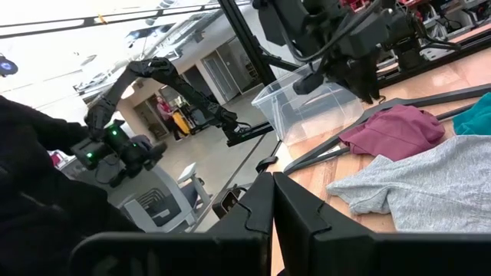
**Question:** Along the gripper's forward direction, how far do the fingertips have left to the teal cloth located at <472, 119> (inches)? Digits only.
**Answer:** 9.1

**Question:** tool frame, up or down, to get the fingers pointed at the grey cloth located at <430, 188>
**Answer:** down

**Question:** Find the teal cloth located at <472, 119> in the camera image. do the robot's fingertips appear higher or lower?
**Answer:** lower

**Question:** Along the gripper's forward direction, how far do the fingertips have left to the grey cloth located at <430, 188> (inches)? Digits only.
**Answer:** 5.7

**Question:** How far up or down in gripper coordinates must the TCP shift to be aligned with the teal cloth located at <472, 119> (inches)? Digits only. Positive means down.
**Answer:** 1.5

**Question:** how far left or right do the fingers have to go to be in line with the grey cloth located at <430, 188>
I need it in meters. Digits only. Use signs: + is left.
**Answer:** -0.200

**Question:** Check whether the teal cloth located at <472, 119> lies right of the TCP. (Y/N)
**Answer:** Y

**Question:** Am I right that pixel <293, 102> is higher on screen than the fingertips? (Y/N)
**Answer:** Y

